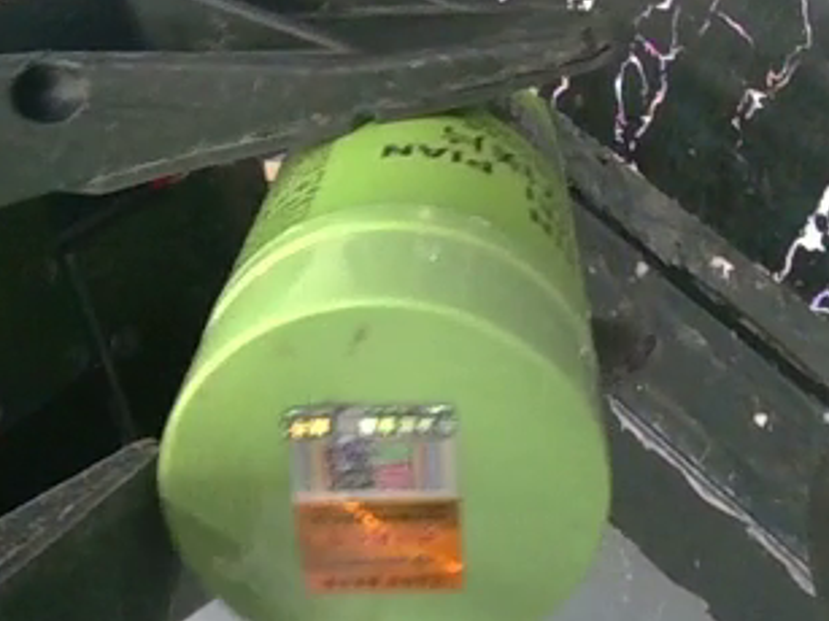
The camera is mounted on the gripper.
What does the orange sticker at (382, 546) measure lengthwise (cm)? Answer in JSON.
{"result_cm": 1.8}

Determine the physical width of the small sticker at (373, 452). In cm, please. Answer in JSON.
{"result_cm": 1.8}

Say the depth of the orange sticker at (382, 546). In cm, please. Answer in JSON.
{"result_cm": 13.1}

